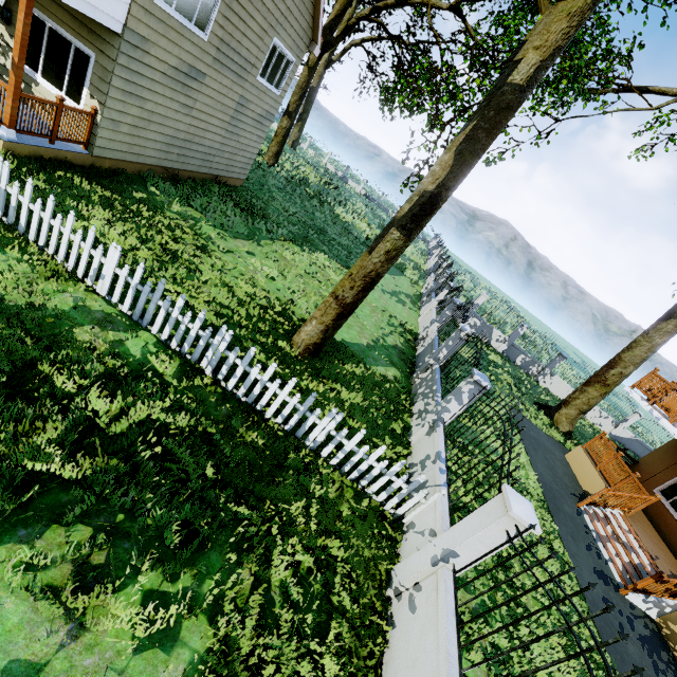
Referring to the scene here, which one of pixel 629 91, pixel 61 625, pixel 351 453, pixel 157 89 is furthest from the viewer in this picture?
pixel 629 91

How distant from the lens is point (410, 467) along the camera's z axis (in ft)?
23.6

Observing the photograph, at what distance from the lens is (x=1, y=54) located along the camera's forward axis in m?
8.35

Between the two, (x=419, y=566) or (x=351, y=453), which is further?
(x=351, y=453)

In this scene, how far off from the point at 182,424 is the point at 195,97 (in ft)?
33.9

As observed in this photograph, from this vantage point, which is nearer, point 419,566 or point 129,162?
point 419,566

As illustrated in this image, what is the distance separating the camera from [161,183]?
34.2ft

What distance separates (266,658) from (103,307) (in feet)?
17.9

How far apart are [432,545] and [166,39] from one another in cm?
1231

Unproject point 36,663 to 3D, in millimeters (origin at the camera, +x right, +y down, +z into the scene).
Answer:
(-2490, 2682, 2791)

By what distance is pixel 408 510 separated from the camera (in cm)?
614

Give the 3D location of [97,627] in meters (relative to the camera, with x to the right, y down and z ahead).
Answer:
(-2.20, 2.65, 3.10)

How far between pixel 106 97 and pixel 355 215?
22.2 meters

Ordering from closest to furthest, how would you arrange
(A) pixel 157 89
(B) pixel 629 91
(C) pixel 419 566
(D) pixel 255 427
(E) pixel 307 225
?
(C) pixel 419 566, (D) pixel 255 427, (A) pixel 157 89, (E) pixel 307 225, (B) pixel 629 91

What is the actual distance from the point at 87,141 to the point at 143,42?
270 centimetres

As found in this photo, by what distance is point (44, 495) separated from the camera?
3.62 m

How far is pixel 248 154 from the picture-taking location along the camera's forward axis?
14.8 meters

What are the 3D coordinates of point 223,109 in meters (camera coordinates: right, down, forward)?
(-3.97, -7.93, 11.72)

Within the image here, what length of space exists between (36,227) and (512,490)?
8.25 meters

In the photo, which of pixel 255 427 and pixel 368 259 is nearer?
pixel 255 427

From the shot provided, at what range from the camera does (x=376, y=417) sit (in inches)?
309

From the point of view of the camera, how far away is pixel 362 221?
1101 inches

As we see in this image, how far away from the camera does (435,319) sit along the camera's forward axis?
13516 millimetres
